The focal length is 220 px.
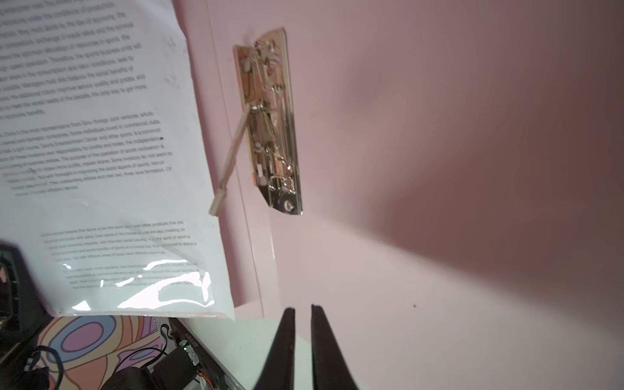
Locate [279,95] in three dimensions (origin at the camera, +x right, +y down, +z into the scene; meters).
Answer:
(-0.011, -0.050, 0.117)

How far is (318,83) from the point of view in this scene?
4.06 inches

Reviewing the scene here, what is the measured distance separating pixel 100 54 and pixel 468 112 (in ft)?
0.716

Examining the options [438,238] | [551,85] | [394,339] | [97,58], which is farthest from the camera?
[97,58]

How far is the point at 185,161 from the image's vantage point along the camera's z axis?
0.168m

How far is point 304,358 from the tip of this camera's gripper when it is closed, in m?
0.120

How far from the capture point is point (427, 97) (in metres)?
0.080

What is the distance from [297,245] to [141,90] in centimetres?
14.8

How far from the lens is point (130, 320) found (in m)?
0.619

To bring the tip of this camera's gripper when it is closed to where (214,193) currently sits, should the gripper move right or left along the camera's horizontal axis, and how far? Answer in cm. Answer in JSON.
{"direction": "left", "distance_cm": 6.7}

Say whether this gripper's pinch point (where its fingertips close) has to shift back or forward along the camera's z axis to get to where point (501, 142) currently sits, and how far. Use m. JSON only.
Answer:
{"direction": "back", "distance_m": 0.022}

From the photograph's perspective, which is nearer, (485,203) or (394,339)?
(485,203)

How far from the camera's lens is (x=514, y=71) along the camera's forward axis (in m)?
0.066

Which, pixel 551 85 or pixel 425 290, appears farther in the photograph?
pixel 425 290

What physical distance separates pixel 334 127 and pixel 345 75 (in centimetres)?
2.1

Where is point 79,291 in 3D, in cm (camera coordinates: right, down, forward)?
(-23.9, 9.7, 23.4)

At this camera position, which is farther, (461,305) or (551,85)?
(461,305)

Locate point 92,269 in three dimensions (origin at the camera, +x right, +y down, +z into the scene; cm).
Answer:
(-21.2, 7.2, 22.2)

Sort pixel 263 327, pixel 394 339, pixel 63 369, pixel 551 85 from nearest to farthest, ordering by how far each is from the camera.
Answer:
pixel 551 85
pixel 394 339
pixel 263 327
pixel 63 369

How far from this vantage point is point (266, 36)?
0.364ft

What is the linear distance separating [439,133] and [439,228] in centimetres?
3.8

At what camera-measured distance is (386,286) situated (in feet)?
0.387

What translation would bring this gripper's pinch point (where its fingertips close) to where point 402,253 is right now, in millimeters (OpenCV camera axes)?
(51, -23, 13)

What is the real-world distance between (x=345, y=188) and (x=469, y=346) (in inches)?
3.50

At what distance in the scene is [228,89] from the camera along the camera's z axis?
0.137 metres

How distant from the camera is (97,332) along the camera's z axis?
0.566 metres
